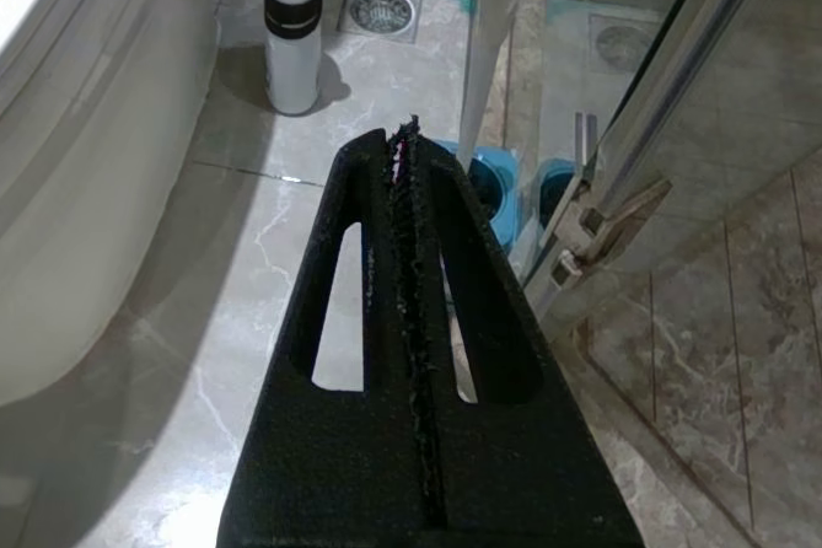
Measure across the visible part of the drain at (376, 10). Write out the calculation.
Physical span ~ 7.8 cm
Endpoints: (350, 5), (411, 17)
Span in the image = sqrt((411 - 350)**2 + (17 - 5)**2) = 62 px
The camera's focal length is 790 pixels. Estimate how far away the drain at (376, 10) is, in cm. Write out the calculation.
Depth = focal length * physical span / span in the image = 790 * 7.8 / 62 = 99.4 cm
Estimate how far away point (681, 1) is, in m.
0.358
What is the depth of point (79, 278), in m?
0.675
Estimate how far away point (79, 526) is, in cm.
67.2
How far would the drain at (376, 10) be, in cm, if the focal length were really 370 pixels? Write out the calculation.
Depth = focal length * physical span / span in the image = 370 * 7.8 / 62 = 46.5 cm
